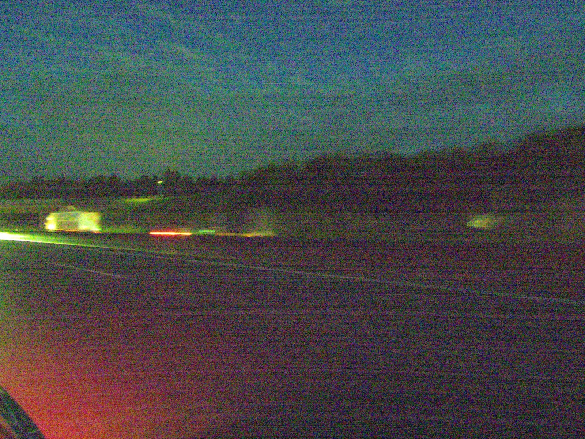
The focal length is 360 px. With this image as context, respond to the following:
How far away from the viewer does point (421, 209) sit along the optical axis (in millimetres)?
36169

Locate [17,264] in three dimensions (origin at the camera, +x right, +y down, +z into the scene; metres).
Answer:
(-10.63, 1.70, 14.13)

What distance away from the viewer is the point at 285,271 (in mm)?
10841

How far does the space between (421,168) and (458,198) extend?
4.47 meters

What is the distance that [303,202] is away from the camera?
152ft

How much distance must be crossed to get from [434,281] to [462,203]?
1129 inches

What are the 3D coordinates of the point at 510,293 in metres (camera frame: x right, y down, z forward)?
(4.25, 1.40, 7.12)

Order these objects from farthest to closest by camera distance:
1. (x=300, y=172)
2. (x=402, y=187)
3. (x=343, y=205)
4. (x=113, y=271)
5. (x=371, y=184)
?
(x=300, y=172)
(x=343, y=205)
(x=371, y=184)
(x=402, y=187)
(x=113, y=271)

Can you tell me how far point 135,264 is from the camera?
13449 mm

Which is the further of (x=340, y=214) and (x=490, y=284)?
(x=340, y=214)

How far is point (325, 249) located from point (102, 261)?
941 centimetres

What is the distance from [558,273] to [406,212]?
99.0 ft

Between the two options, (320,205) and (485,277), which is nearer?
(485,277)

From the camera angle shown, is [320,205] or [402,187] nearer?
[402,187]

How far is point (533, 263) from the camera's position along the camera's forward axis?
7925mm

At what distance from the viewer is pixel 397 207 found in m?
37.8

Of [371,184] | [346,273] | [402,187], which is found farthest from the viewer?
[371,184]

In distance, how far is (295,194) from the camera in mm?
47584

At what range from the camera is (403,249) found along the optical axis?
989 cm

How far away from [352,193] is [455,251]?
123ft

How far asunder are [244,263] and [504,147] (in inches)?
1220

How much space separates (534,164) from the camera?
30.2 meters

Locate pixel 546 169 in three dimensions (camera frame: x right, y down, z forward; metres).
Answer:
(20.24, -3.89, 28.99)
